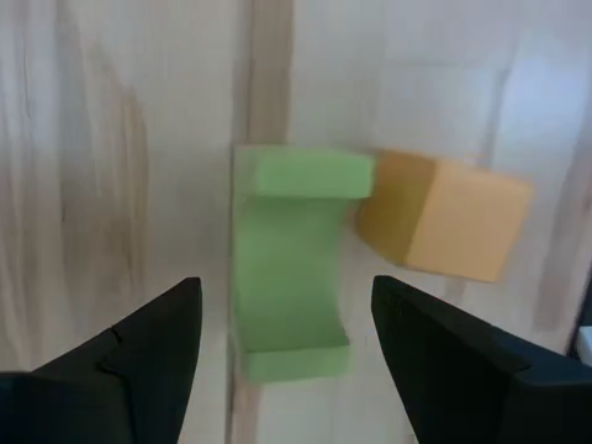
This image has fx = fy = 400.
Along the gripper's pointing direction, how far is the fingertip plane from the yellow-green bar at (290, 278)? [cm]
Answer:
Approx. 0.8 centimeters
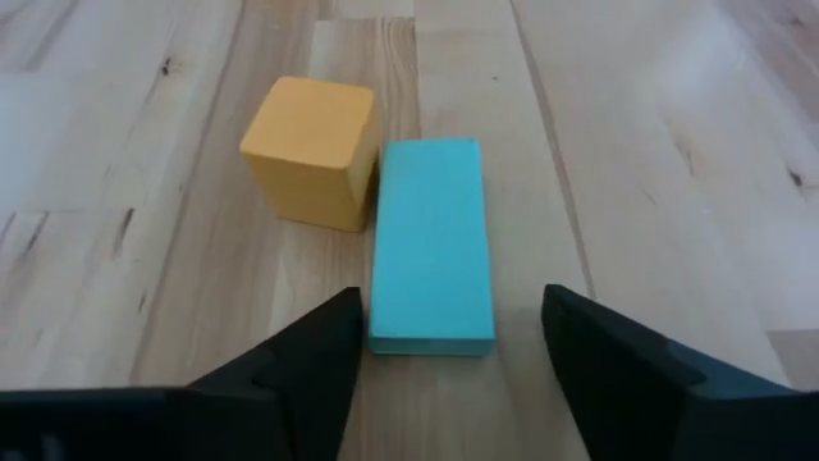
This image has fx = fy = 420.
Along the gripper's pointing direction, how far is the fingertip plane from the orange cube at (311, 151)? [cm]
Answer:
Approx. 0.7 centimeters
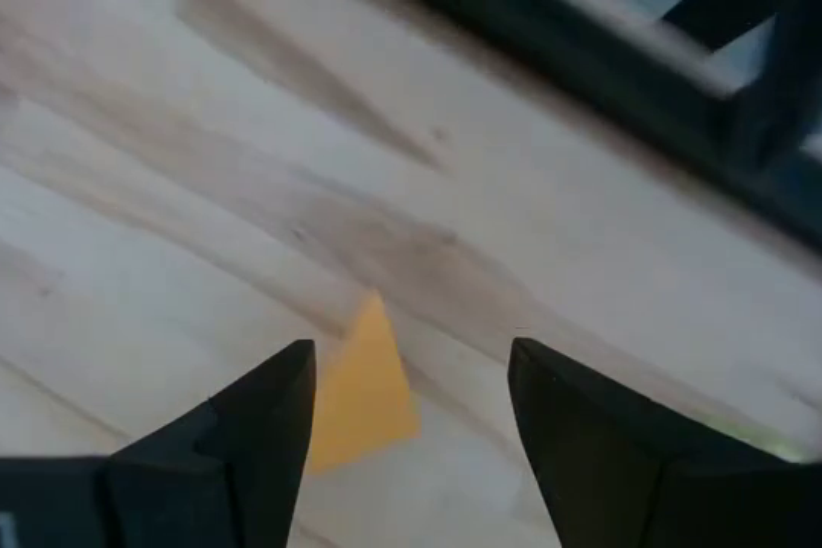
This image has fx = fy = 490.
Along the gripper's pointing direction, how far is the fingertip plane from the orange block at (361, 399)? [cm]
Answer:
Approx. 4.1 centimeters
